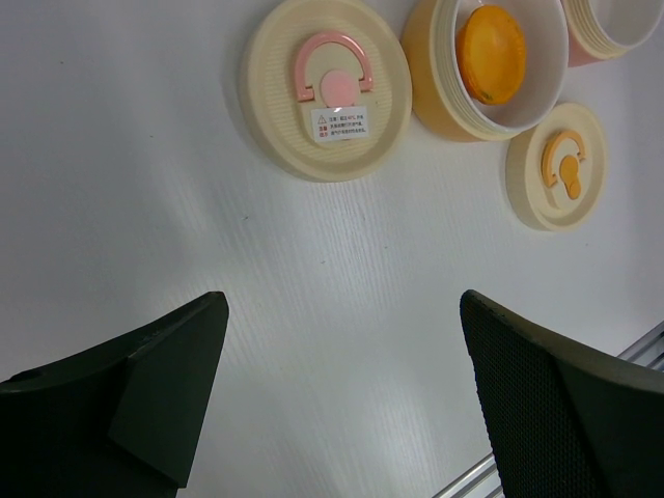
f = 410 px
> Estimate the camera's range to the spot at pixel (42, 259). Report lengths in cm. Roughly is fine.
~21 centimetres.
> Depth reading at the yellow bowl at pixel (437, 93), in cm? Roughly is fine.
~26 centimetres.
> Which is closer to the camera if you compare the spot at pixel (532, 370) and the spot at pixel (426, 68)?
The spot at pixel (532, 370).
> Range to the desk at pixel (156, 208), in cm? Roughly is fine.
~23 centimetres.
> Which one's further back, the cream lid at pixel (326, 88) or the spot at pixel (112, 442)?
The cream lid at pixel (326, 88).
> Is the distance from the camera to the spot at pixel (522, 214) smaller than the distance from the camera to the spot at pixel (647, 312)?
Yes.
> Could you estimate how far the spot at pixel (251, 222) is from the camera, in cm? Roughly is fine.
~26 centimetres.
